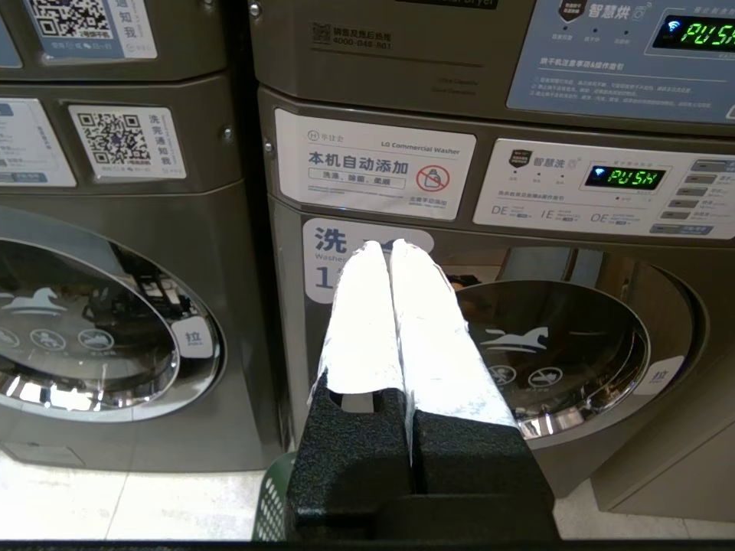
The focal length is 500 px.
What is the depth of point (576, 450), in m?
0.965
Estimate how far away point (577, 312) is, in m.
0.676
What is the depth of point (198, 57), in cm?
46.2
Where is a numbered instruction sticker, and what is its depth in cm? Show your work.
Position in the image: (356, 165)
Endpoints: (278, 154), (465, 179)
Size in the image = √((465 - 278)² + (179 - 154)²) = 189 px
Physical size ≈ 18.9 cm
Depth = focal length · physical size / size in the image = 500 · 18.9 / 189 = 50.0 cm
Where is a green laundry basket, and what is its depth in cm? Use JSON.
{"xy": [268, 526], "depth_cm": 89.7}
